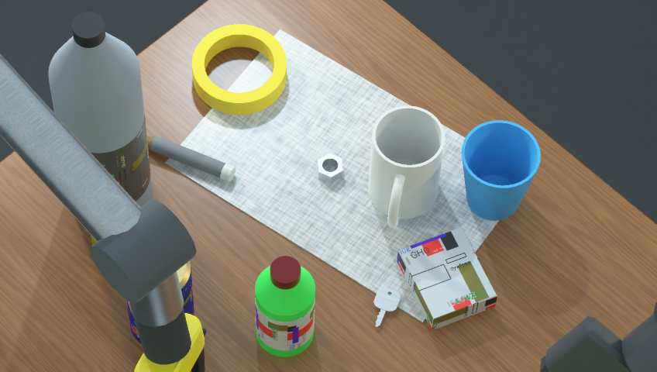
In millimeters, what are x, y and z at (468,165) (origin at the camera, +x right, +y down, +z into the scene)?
(146, -21, 2173)

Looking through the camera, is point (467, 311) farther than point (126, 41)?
No

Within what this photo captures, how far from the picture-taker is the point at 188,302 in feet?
6.752

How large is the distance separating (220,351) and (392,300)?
0.604 feet

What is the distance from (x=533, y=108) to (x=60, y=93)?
129.3cm

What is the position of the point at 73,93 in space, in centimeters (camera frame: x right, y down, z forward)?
(-24.2, -8.8, 197.5)

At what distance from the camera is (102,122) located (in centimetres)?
200.2

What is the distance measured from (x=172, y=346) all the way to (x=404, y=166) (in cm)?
43.5

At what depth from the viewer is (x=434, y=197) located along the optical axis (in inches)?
86.23

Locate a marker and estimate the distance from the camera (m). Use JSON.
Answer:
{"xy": [191, 157], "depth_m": 2.208}

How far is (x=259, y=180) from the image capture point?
221.4cm

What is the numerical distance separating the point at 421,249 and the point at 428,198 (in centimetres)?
6.1

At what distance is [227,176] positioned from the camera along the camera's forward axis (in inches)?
86.63

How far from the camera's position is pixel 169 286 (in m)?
1.705

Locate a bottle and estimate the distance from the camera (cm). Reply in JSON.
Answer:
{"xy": [104, 102], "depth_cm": 197.9}

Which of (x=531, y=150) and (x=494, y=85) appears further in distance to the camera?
(x=494, y=85)

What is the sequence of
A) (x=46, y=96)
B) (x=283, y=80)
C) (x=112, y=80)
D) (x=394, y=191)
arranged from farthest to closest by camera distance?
(x=46, y=96)
(x=283, y=80)
(x=394, y=191)
(x=112, y=80)

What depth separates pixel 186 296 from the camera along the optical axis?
204.0 cm

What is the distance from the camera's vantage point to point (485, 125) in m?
2.151
